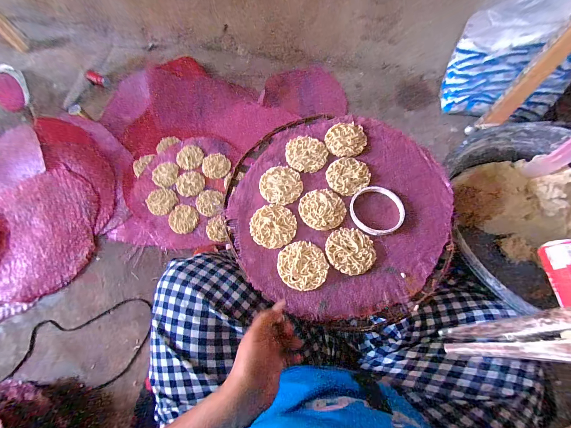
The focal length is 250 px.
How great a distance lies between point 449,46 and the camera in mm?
771

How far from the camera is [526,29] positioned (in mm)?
578

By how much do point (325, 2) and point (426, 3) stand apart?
0.927 ft

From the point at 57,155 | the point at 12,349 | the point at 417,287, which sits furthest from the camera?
the point at 57,155

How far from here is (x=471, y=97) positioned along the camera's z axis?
71.9cm

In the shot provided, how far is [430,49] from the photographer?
0.786m

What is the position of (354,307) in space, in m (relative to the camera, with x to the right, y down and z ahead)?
(0.101, 0.137, 0.373)

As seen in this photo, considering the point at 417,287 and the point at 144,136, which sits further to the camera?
the point at 144,136

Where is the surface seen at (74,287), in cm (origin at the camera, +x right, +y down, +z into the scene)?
(-52.0, 18.1, 62.5)

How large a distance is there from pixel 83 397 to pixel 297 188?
594 mm

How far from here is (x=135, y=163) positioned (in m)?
0.734

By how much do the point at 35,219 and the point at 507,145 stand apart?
46.76 inches

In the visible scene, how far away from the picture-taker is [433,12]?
72.7cm

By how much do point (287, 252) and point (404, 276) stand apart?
0.596 ft

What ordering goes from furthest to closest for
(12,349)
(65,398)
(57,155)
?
(57,155) > (12,349) > (65,398)

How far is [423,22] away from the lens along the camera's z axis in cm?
74.5

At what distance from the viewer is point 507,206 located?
576mm

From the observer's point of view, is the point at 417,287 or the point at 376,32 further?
the point at 376,32

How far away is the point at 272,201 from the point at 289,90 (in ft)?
1.750

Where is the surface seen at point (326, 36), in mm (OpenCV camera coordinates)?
(127, -552, 788)

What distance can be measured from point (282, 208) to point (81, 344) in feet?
1.829

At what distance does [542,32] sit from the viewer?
56.7 centimetres
